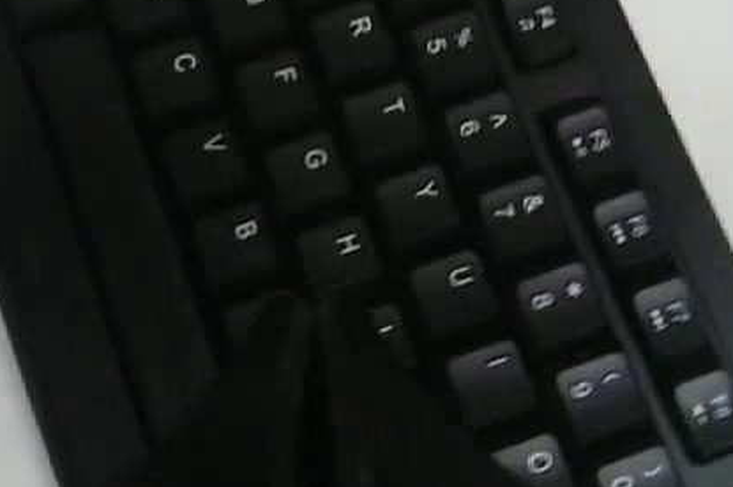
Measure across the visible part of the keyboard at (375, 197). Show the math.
Real size ≈ 14.1 cm
Endpoints: (2, 310), (664, 110)
Apparent size = √((664 − 2)² + (310 − 110)²) = 692 px
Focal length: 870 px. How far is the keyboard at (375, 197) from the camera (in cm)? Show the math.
Depth = focal length × real size ÷ apparent size = 870 × 14.1 ÷ 692 = 17.7 cm
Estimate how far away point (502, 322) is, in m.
0.169
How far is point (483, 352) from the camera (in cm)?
16.7
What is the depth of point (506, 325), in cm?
16.9
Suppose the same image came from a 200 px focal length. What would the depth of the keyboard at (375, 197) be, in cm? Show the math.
Depth = focal length × real size ÷ apparent size = 200 × 14.1 ÷ 692 = 4.1 cm
